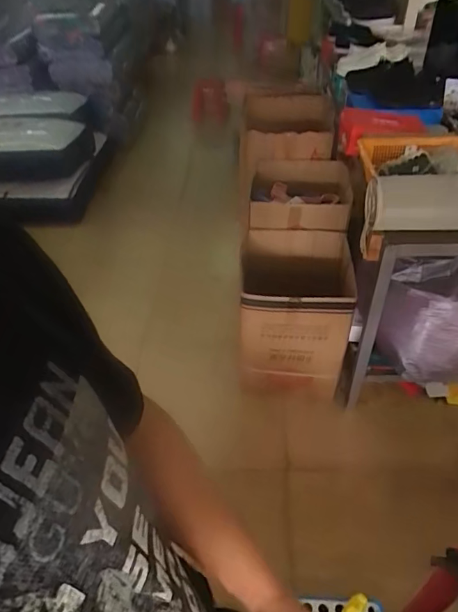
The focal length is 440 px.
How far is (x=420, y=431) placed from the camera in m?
1.623

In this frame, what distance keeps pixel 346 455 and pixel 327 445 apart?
77 mm

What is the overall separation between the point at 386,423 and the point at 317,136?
1.205m

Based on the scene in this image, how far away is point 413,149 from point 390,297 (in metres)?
0.493

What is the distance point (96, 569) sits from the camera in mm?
244

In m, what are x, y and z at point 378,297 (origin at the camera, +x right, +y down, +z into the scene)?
(0.525, -0.028, 1.563)

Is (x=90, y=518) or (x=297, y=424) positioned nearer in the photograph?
(x=90, y=518)

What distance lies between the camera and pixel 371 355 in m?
1.663

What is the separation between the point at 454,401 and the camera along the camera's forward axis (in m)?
1.731

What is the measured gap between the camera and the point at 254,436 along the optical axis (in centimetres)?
186.3

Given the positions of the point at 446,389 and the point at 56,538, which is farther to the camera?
the point at 446,389

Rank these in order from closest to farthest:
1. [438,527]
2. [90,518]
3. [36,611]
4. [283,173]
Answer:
1. [36,611]
2. [90,518]
3. [438,527]
4. [283,173]

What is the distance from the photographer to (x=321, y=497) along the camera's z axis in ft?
5.108

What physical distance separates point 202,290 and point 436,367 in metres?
1.082

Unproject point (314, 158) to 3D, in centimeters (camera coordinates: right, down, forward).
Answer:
(37.1, -64.1, 193.2)

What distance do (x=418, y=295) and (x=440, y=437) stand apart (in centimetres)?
52.7

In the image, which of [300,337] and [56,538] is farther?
[300,337]

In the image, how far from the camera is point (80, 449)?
0.817 feet

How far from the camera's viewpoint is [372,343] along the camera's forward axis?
5.380 feet

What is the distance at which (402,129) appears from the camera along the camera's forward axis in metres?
1.530

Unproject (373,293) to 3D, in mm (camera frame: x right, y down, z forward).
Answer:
(508, -45, 1563)

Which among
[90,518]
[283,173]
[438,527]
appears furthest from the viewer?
[283,173]

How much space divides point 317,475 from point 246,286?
770 mm
